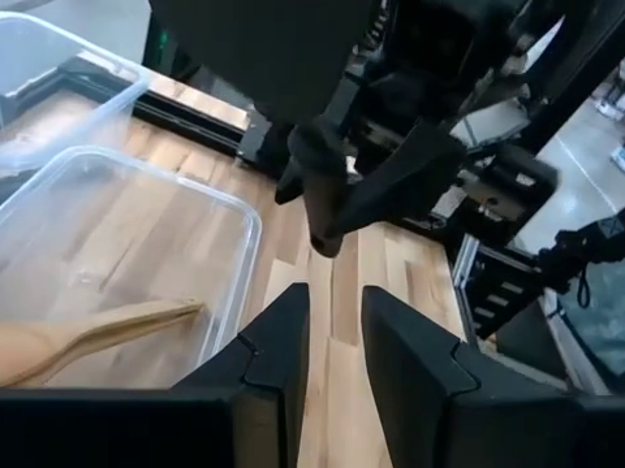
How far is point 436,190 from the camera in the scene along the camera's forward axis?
23.4 cm

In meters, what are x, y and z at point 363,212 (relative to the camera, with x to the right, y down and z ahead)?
(0.025, -0.011, 0.211)

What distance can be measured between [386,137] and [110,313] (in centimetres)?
25.6

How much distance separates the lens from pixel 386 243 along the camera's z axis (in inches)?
33.11

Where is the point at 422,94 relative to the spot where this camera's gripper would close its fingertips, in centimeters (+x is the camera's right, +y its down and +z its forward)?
(5.6, -10.0, 13.4)

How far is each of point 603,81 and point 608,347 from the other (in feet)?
9.754

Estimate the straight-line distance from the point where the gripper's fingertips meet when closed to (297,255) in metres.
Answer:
0.572

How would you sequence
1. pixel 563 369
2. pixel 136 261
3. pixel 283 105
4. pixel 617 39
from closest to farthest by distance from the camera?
1. pixel 283 105
2. pixel 136 261
3. pixel 617 39
4. pixel 563 369

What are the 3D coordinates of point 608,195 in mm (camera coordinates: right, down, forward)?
(2788, -361, 4035)

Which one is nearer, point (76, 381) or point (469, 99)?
point (469, 99)

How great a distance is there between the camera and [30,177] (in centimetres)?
36.1

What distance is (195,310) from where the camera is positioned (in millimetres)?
467

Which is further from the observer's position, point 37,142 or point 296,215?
point 296,215

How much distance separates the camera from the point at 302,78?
0.092 metres

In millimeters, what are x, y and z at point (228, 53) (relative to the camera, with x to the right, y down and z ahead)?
(-19, -42, 97)

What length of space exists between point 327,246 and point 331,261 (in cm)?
48.4

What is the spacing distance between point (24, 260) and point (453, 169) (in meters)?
0.445

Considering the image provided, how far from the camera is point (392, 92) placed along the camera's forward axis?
0.247 meters

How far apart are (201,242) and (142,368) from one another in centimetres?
20.3

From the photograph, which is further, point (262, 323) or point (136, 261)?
point (136, 261)

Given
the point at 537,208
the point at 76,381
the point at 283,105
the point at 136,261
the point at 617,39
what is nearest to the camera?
the point at 283,105

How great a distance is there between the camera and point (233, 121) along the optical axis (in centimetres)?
86.8

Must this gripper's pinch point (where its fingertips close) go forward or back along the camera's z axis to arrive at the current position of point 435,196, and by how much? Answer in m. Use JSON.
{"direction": "forward", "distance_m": 0.128}

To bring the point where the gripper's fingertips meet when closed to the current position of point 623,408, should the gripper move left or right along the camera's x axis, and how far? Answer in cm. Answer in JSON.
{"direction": "right", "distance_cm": 2.0}

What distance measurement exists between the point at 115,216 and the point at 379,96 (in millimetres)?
418

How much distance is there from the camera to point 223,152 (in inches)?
32.18

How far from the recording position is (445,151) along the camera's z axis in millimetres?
217
